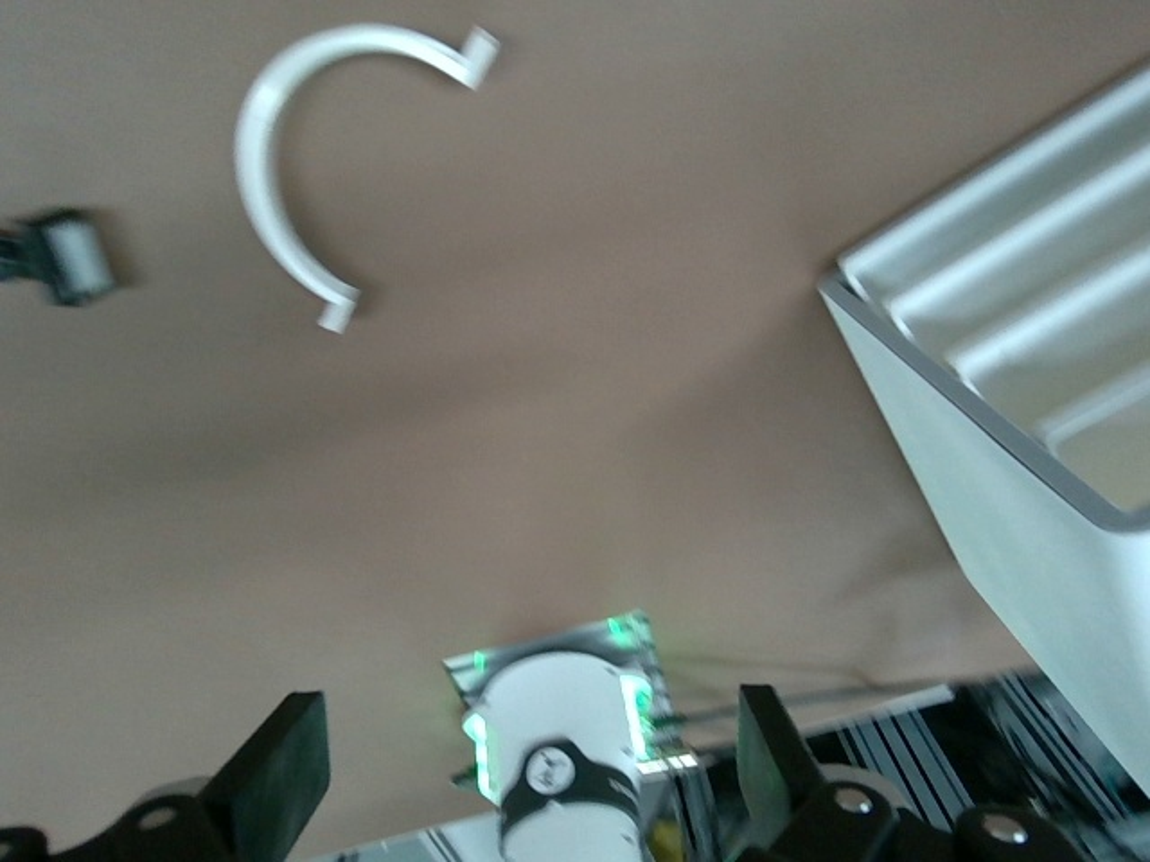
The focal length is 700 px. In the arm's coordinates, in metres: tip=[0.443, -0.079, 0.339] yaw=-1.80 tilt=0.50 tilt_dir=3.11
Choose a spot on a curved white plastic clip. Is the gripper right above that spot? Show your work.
Curved white plastic clip: at (342, 43)
Where the gripper would land: (505, 249)
Gap right in the picture: about -0.079 m
Gap up in the picture: about 0.119 m
Picture right, in the arm's axes = (cos(yaw), sin(yaw)) = (cos(-1.80), sin(-1.80)) = (-0.227, -0.974)
Picture up, in the arm's axes = (-sin(yaw), cos(yaw)) = (0.974, -0.227)
Move = gap right * picture right + gap up * picture up = -0.079 * (-0.227, -0.974) + 0.119 * (0.974, -0.227) = (0.134, 0.050) m
Goal = tip + move = (0.443, -0.079) + (0.134, 0.050) = (0.577, -0.029) m
Length of the move = sqrt(0.134^2 + 0.050^2) = 0.143 m
Lined up (within 0.02 m)? 0.143 >= 0.02, so no
